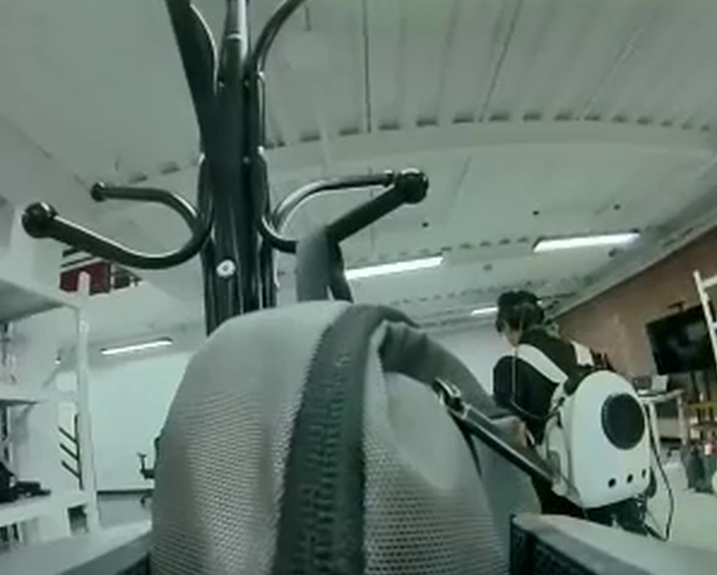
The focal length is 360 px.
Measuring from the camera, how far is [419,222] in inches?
134.46

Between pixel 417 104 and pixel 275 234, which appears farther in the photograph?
pixel 417 104

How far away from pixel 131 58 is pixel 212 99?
1.82 metres

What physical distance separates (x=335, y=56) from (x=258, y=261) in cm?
184.7

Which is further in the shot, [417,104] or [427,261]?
[427,261]

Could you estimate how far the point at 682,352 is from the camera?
138.43 inches

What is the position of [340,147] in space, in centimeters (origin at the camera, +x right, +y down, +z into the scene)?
(-10.6, -85.8, 220.3)

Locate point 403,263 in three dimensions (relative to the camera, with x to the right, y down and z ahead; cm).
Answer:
(40.4, -22.3, 331.6)

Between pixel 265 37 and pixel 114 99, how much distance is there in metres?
1.90

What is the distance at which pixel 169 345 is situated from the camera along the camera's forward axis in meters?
3.90

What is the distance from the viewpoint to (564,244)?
326.6 cm

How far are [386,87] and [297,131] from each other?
0.57m

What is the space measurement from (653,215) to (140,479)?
6951mm

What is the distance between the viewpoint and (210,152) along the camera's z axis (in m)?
0.22

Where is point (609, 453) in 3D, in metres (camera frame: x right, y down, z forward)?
(0.767, 0.470, 0.894)

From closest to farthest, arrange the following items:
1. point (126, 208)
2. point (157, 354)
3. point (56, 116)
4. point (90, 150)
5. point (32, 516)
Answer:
point (32, 516) → point (56, 116) → point (90, 150) → point (126, 208) → point (157, 354)

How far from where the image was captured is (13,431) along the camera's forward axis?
1231 millimetres

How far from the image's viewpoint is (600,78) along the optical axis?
1.88 m

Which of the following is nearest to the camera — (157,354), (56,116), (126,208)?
(56,116)

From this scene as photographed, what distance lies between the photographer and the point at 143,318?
3825 millimetres

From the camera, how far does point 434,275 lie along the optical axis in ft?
14.95

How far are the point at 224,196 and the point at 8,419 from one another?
2.01 m

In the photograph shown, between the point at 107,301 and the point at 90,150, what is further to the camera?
the point at 107,301
